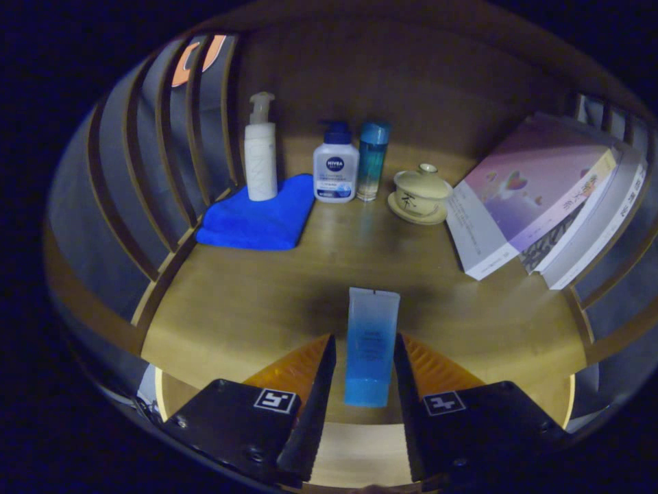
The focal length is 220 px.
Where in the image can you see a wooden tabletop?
(250, 302)

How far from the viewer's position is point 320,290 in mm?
213

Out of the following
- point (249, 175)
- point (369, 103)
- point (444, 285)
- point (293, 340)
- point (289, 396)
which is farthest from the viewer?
point (249, 175)

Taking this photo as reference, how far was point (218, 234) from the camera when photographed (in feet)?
0.834

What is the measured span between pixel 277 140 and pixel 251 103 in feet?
0.290

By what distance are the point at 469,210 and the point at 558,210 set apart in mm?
127

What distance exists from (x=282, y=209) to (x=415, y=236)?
180mm

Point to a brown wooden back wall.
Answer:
[408,75]

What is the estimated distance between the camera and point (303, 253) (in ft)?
0.826

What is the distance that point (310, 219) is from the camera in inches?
11.78

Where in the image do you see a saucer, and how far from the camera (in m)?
(421, 220), 0.273 m

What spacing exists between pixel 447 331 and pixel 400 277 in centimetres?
8.2

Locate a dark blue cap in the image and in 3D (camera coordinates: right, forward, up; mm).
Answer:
(338,134), at (5, 244, 161)

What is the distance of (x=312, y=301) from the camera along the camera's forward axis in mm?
203

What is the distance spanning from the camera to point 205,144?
23.2cm

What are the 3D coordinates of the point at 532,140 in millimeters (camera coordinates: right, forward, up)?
(239, 148, 160)

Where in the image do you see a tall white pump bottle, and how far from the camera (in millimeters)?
(260, 154), 268 millimeters

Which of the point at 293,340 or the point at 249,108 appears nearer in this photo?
the point at 293,340

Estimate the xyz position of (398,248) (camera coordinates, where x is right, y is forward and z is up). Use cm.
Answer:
(8.3, 25.6, -0.1)

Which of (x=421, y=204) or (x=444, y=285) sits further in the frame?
(x=421, y=204)

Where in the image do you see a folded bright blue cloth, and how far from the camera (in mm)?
(257, 219), 258 mm

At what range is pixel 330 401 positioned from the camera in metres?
0.130

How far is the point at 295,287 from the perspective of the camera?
0.215 m
